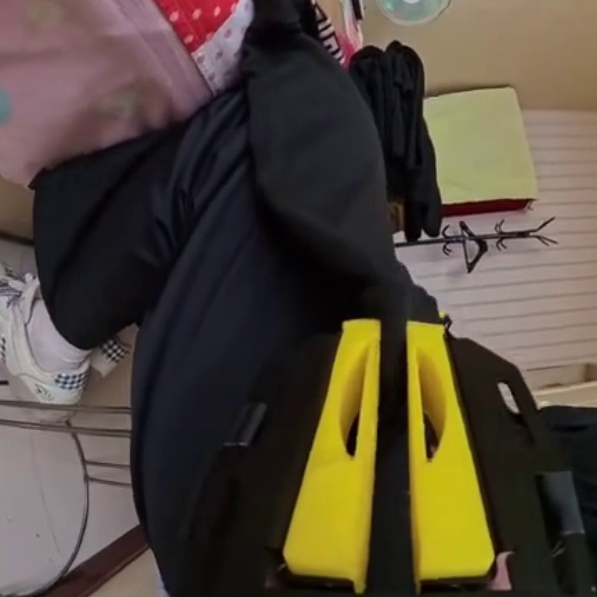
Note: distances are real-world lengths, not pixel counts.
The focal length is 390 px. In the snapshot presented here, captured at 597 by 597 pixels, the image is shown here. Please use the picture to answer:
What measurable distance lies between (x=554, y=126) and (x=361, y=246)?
4.211 metres

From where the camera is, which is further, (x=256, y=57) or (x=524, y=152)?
(x=524, y=152)

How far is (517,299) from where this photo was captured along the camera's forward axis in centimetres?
323.6

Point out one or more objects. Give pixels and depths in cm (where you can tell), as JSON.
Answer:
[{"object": "yellow-green panel", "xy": [477, 144], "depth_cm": 306.4}, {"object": "black long sleeve", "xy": [310, 180], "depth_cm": 35.1}, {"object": "dark garment hanging", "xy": [400, 126], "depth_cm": 93.0}, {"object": "white sneaker", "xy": [7, 324]}]

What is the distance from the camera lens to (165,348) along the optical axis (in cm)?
35.0

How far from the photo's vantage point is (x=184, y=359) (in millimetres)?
340

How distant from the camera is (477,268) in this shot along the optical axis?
3348mm

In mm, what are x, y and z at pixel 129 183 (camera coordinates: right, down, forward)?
(-207, -137, 447)

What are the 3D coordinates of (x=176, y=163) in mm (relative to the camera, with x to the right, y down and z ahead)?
(-133, -141, 400)

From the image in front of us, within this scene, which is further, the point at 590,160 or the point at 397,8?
the point at 590,160

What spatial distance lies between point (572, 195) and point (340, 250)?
3971 mm

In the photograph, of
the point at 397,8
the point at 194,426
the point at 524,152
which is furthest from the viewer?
the point at 524,152

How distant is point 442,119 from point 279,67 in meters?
3.344

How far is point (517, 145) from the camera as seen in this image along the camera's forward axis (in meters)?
2.977

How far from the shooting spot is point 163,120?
0.447 m

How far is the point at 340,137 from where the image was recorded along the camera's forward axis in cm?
37.9

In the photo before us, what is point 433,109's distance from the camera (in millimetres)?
3156

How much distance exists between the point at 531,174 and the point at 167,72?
137.02 inches
